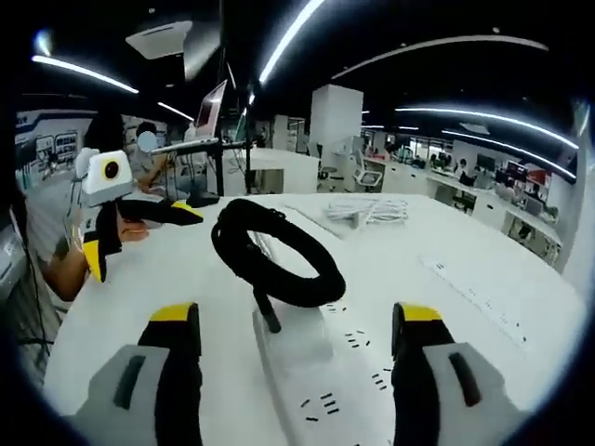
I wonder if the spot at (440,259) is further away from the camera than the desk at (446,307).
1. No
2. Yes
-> 2
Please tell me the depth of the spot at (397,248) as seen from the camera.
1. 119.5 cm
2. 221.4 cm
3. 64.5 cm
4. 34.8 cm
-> 4
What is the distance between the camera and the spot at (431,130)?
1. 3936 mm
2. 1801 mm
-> 1
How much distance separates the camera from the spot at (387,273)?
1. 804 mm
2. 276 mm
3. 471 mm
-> 2
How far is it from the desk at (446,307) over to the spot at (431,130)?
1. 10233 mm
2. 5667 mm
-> 2
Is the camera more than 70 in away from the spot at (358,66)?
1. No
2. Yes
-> 2
